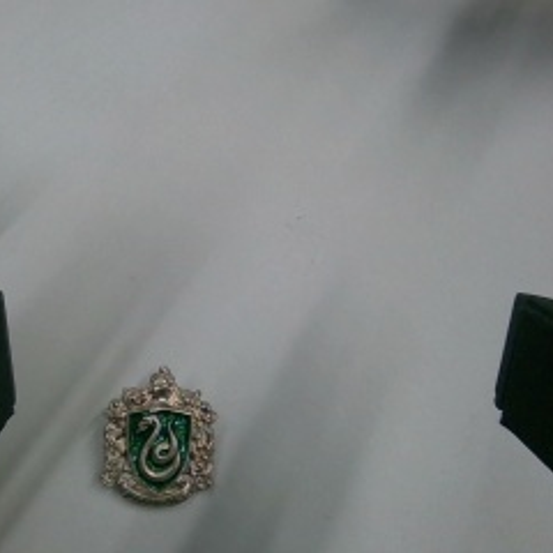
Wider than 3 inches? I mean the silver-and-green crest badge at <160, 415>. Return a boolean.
False
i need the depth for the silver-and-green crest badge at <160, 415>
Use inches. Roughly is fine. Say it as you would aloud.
Six inches
